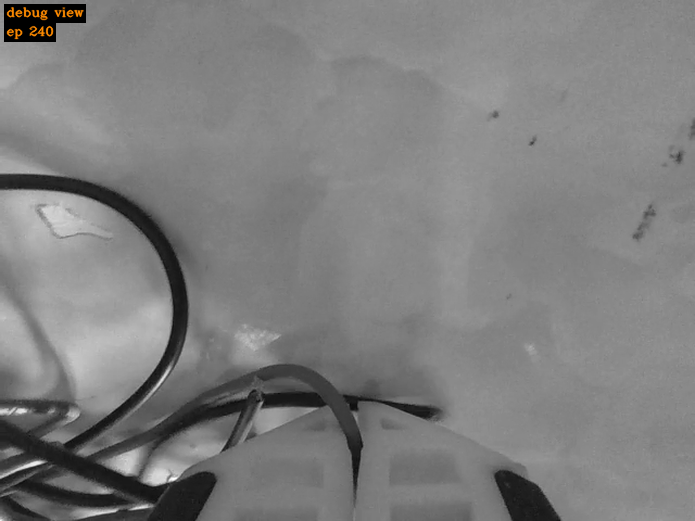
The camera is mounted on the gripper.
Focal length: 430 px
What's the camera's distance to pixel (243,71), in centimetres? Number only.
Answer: 7.6
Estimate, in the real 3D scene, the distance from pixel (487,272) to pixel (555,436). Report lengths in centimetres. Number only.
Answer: 4.1
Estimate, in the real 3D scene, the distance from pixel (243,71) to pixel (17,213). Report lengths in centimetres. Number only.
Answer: 5.9
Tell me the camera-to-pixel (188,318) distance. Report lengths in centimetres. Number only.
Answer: 9.4
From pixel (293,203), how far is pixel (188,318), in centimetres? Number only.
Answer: 3.6
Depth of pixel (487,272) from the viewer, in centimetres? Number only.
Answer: 8.2
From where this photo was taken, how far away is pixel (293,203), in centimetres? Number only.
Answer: 8.3
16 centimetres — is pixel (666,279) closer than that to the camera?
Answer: Yep
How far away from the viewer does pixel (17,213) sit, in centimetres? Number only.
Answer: 9.1
